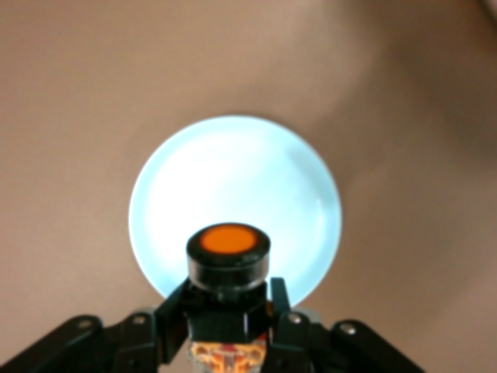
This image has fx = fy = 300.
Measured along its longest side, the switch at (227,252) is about 2 inches.
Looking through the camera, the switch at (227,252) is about 5 inches away.
